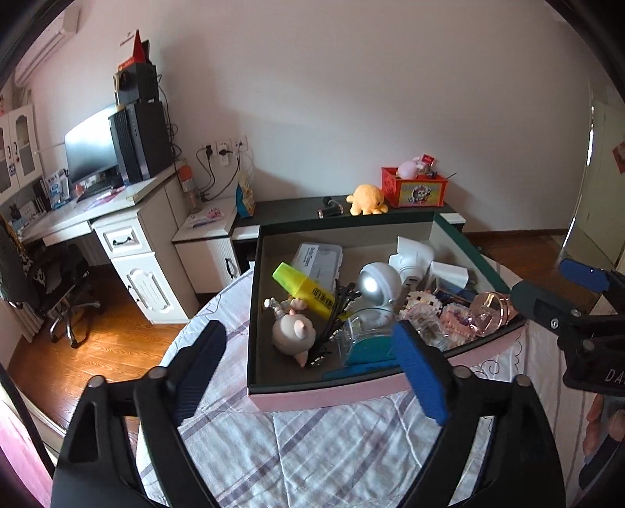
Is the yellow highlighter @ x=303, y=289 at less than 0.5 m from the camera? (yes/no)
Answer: Yes
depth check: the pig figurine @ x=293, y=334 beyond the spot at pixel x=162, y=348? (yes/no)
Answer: No
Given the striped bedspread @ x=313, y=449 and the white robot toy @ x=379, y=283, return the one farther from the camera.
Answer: The white robot toy sits farther back.
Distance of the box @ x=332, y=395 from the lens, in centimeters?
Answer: 16.5 cm from the camera.
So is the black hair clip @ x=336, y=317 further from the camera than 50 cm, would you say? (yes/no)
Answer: No
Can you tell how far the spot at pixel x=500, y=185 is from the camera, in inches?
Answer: The depth is 52.5 in.
